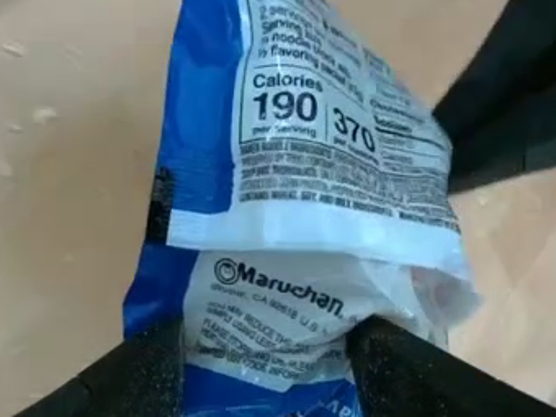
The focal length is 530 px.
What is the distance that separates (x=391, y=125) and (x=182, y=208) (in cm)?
5.1

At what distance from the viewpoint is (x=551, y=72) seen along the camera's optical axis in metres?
0.15

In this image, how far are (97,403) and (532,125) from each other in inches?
5.32

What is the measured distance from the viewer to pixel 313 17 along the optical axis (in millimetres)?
112

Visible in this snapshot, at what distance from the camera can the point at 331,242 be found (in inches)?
3.84

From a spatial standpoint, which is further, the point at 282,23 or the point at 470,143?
the point at 470,143

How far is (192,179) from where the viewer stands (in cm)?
10.0

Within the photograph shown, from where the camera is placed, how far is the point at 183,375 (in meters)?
0.10

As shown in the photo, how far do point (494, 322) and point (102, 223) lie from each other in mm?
274

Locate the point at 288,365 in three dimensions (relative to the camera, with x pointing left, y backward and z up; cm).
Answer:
(-0.2, -10.9, -3.2)

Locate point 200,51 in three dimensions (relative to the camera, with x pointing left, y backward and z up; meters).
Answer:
(0.015, -0.103, 0.030)

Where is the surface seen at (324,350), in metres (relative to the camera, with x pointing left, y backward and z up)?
(-0.009, -0.110, -0.029)

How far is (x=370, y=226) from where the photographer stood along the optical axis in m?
0.10

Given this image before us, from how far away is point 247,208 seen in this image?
9.8cm

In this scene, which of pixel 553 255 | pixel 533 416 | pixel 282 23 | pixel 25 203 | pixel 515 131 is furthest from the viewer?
pixel 553 255

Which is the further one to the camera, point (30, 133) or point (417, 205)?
point (30, 133)

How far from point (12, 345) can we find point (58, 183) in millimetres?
61

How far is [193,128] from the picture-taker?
3.99 inches

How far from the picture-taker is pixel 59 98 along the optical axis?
0.626 ft

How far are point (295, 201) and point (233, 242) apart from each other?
0.01m

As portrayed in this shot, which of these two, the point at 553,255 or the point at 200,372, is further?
the point at 553,255

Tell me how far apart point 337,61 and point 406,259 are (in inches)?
1.69

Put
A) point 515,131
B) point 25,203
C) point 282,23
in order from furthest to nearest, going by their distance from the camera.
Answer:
point 25,203, point 515,131, point 282,23
